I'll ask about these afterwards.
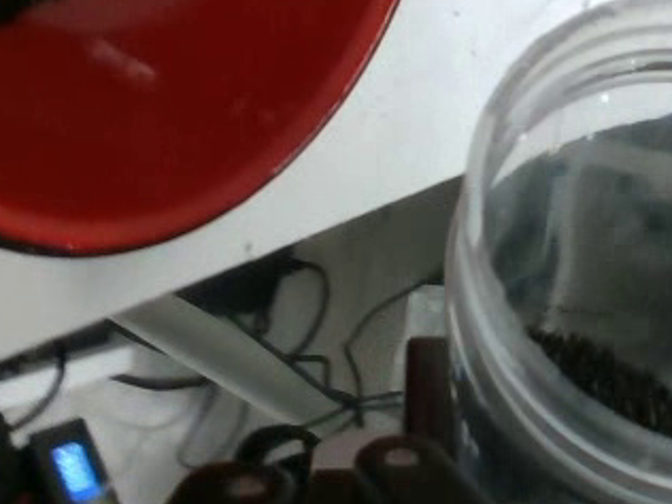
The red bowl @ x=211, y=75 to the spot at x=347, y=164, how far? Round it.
12 cm
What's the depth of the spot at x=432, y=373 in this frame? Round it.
18 cm
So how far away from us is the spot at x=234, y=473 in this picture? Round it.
14 cm
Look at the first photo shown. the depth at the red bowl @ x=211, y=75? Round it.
30 cm
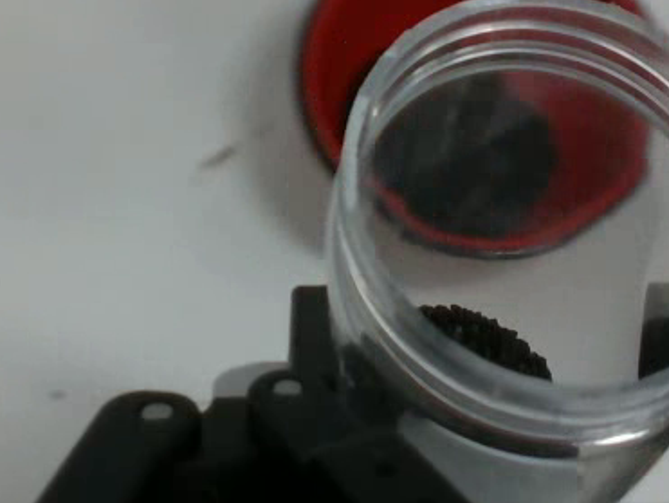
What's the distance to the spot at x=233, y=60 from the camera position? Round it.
50 cm
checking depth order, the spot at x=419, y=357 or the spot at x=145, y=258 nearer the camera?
The spot at x=419, y=357
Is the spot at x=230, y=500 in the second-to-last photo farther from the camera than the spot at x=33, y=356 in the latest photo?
No
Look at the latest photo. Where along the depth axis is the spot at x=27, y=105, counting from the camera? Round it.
48 cm
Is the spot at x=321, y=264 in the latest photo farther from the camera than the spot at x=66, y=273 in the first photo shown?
Yes
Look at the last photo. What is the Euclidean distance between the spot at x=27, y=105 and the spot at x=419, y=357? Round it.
37 cm
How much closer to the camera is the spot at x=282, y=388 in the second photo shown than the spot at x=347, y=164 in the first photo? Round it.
27 cm
